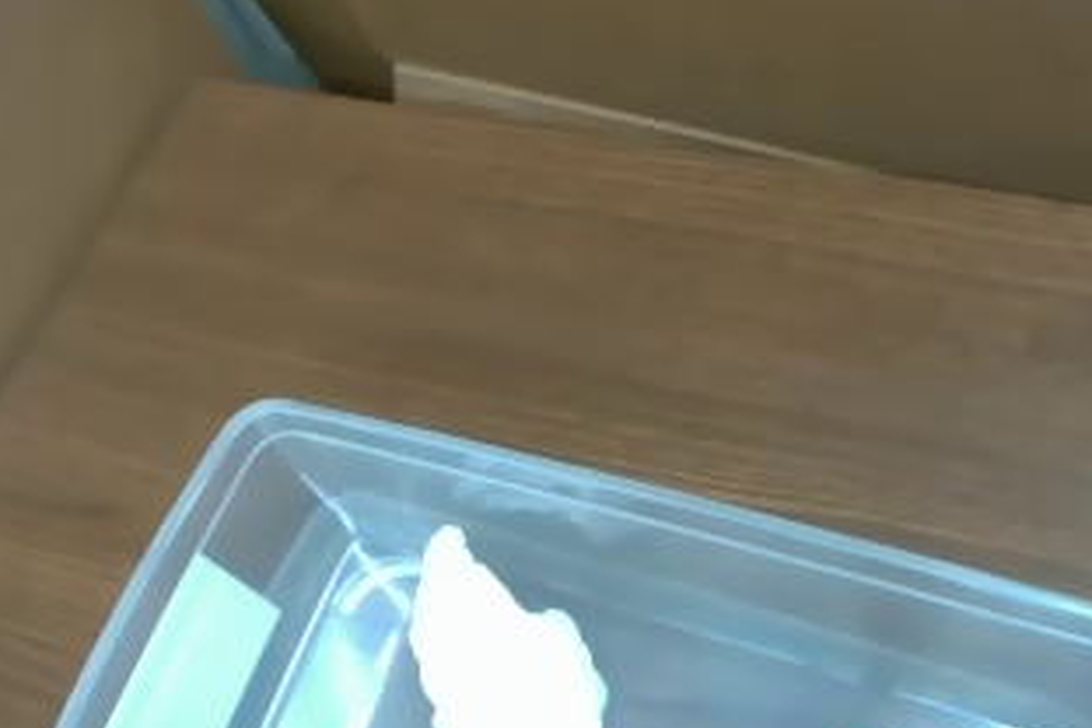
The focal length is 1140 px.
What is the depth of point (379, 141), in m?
0.611
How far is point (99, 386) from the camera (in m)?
0.578
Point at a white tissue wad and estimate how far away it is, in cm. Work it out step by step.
Location: (509, 673)
Edges: (424, 686), (605, 699)
Size in the image = sqrt((605 - 424)**2 + (699 - 686)**2) = 181 px
True size ~ 6.4 cm
Distance = focal length * true size / size in the image = 1140 * 6.4 / 181 = 40.3 cm
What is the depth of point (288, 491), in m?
0.432
